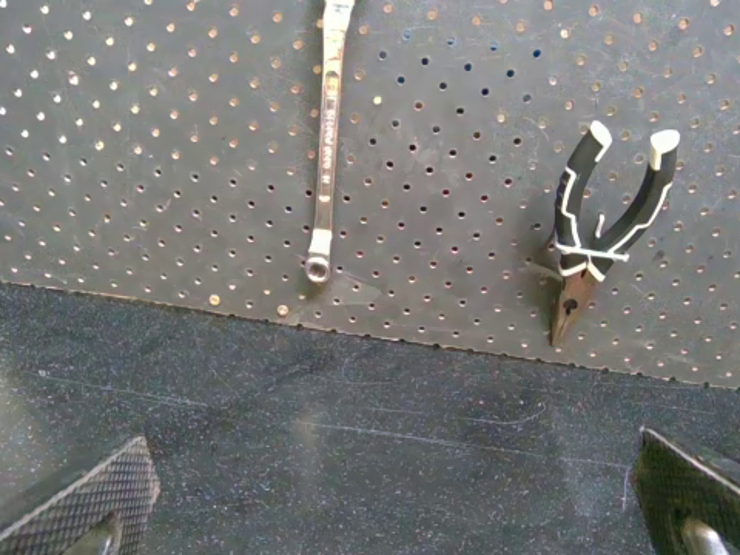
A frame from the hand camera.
The pegboard at column 133, row 154 has a depth from the camera of 13 in.
Seen from the gripper's frame, the fingertips reach the wrench at column 327, row 141 by moving 2 in to the left, 0 in up and 10 in forward.
The pegboard at column 133, row 154 lies to the gripper's left.
